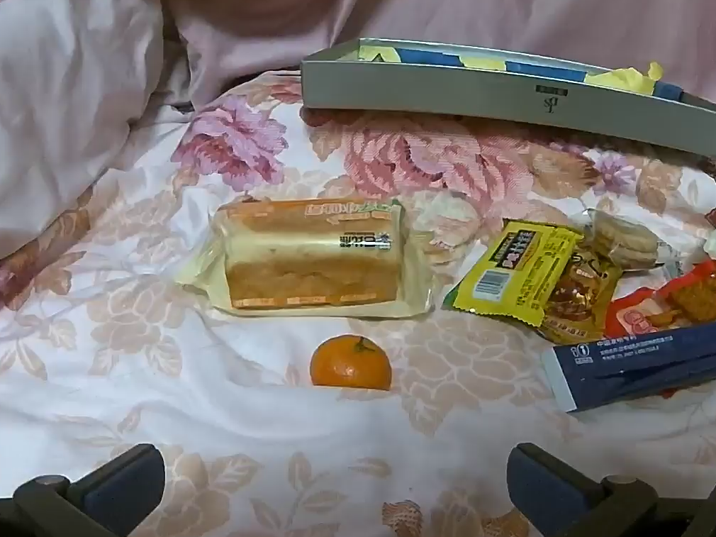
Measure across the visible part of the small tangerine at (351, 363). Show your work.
Real size ≈ 2.7 cm
Endpoints: (350, 388), (353, 334)
Size in pixels = √((353 − 350)² + (388 − 334)²) = 54 px
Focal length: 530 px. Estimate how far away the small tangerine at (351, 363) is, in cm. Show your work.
Distance from the camera = focal length × real size ÷ size in pixels = 530 × 2.7 ÷ 54 = 26.5 cm
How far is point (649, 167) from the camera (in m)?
0.361
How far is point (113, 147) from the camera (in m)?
0.380
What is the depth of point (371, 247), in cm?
29.5
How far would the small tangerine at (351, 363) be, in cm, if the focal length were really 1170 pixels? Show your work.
Distance from the camera = focal length × real size ÷ size in pixels = 1170 × 2.7 ÷ 54 = 58.5 cm
